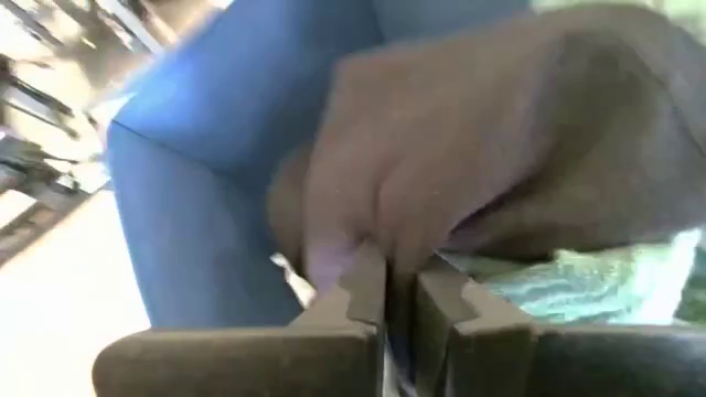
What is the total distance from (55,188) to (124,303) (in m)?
0.22

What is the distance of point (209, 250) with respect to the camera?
0.27 meters

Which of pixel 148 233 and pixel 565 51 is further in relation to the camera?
pixel 148 233

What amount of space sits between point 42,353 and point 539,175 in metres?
0.73

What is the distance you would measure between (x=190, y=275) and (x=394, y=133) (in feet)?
0.63

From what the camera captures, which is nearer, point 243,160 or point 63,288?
point 243,160

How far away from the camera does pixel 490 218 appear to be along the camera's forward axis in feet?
0.34

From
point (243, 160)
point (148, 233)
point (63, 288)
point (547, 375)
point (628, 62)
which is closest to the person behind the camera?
point (547, 375)

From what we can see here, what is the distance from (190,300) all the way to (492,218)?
20.0 centimetres

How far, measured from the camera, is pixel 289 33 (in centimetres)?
31.2

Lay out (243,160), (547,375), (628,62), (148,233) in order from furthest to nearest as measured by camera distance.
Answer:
(243,160), (148,233), (628,62), (547,375)

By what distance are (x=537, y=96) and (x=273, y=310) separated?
0.782ft

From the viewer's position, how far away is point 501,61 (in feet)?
0.34

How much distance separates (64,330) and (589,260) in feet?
2.31

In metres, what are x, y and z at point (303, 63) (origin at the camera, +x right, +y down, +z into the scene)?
(-0.043, -0.123, 0.330)

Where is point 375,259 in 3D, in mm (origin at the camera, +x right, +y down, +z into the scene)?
(6, 15, 86)

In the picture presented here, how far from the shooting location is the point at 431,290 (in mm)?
71

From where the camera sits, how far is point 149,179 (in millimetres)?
277

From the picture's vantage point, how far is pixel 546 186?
0.343 feet

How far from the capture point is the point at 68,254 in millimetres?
612

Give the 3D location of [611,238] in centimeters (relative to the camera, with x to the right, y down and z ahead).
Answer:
(7.8, 1.2, 10.5)

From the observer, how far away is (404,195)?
3.88 inches

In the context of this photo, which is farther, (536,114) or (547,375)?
(536,114)
